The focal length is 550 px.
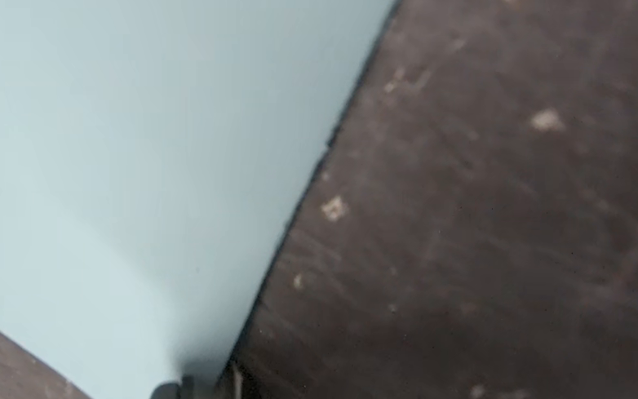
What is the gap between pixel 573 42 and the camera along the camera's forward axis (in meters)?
0.055

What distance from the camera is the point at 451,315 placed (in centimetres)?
7.7

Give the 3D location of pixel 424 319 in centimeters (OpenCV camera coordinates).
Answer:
(1.3, 1.4, 7.9)

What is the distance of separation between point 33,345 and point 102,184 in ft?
0.194

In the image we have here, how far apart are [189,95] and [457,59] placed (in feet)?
0.104

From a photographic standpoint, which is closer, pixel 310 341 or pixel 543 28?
pixel 543 28

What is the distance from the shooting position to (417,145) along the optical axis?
0.214 ft

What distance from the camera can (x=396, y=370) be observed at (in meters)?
0.086

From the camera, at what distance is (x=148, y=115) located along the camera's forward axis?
72 mm

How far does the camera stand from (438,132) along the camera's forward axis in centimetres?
6.4

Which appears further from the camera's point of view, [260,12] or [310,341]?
[310,341]

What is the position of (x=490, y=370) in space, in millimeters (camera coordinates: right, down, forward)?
(21, 20, 80)

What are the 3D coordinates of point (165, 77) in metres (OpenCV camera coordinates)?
(-0.020, -0.015, 0.068)

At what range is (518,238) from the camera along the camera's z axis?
0.068 metres

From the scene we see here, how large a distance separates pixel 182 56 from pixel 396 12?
26 mm

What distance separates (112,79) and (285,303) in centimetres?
4.0

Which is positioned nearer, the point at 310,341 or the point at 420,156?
the point at 420,156

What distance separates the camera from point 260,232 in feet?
0.258

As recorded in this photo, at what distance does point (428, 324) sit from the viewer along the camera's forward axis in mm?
79

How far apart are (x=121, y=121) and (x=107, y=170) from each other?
0.010 meters
